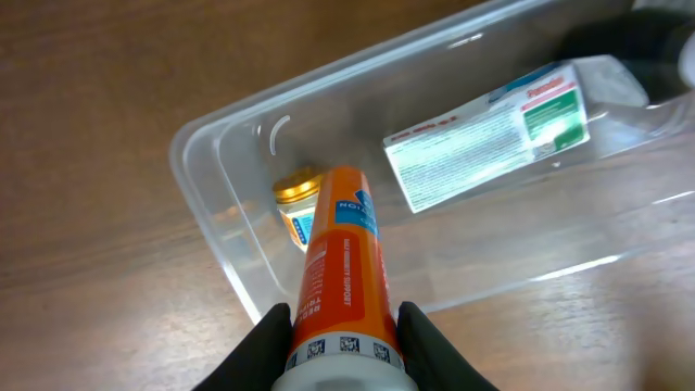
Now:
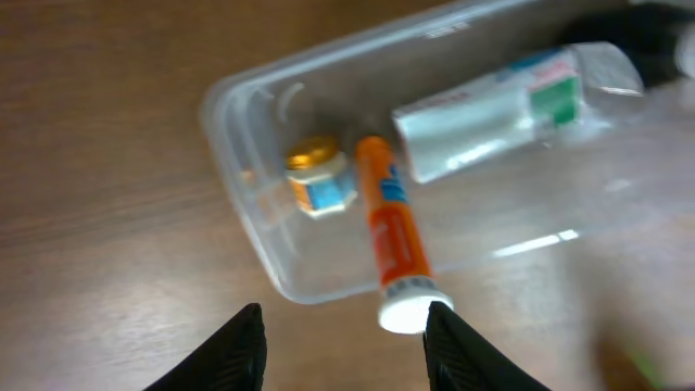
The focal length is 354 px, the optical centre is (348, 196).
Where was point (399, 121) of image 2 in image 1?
[386, 149]
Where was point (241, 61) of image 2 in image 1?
[230, 98]
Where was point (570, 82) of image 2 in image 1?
[572, 98]
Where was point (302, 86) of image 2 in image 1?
[288, 118]
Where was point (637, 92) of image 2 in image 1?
[644, 105]
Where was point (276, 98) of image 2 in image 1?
[265, 132]
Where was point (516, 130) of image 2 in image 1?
[514, 153]
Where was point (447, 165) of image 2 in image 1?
[442, 193]
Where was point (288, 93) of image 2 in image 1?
[275, 127]
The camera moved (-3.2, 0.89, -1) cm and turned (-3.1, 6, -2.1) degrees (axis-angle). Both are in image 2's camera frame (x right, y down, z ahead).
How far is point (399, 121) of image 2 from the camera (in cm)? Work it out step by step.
In image 1: (386, 149)
Lens distortion: small
Without the rotation = (386, 149) rotated by (3.1, -6, 2.1) degrees = (351, 130)
Shift in x = 351 - 399 = -48 px
Pixels from centre = 351 - 348 = 3 px
Depth = (focal length · move right - pixels from centre · move ahead) / shift = (354 · (-3.2) - 3 · (-1)) / (-48) = (-1132.8 - (-3)) / (-48) = -1129.8 / (-48) = 23.5 cm
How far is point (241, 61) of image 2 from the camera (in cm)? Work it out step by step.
In image 1: (230, 98)
Lens distortion: small
Without the rotation = (230, 98) rotated by (3.1, -6, 2.1) degrees = (189, 67)
Shift in x = 189 - 241 = -52 px
Pixels from centre = 189 - 348 = -159 px
Depth = (focal length · move right - pixels from centre · move ahead) / shift = (354 · (-3.2) - (-159) · (-1)) / (-52) = (-1132.8 - 159) / (-52) = -1291.8 / (-52) = 24.8 cm
